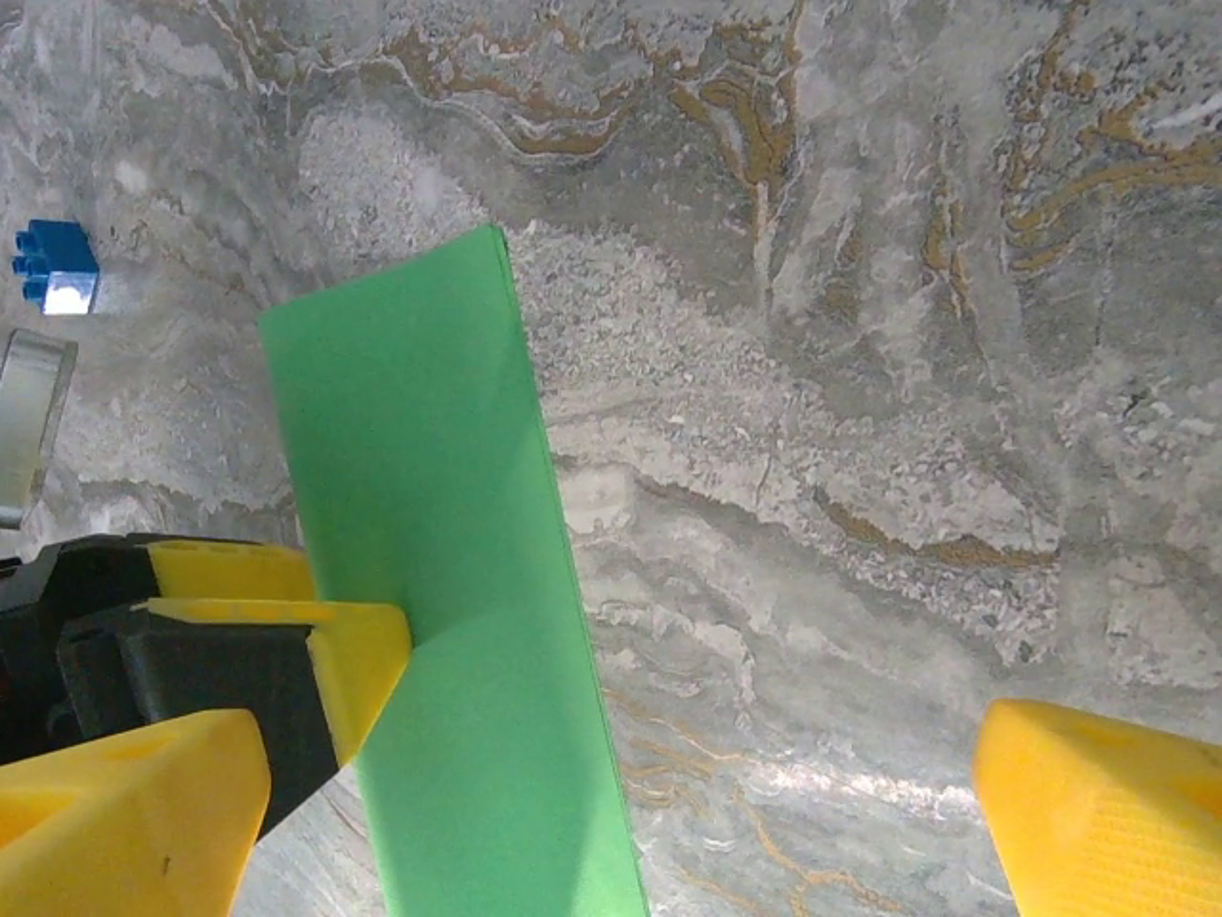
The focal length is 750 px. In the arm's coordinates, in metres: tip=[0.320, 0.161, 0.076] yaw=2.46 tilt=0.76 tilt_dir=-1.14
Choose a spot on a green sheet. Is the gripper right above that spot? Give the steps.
Green sheet: pixel (401, 367)
Spot straight below the gripper: (832, 612)
Offset right in the image ≈ -0.120 m
Offset up in the image ≈ 0.047 m
Image right, in the arm's axes = (cos(yaw), sin(yaw)) = (cos(2.46), sin(2.46)) = (-0.777, 0.630)
Image up, in the arm's axes = (-sin(yaw), cos(yaw)) = (-0.630, -0.777)
Move = offset right * image right + offset up * image up = -0.120 * (-0.777, 0.630) + 0.047 * (-0.630, -0.777) = (0.064, -0.112) m
Goal = tip + move = (0.320, 0.161) + (0.064, -0.112) = (0.384, 0.049) m
Length of the move = sqrt(0.064^2 + (-0.112)^2) = 0.129 m
Lined up (within 0.02 m)? 0.129 >= 0.02, so no
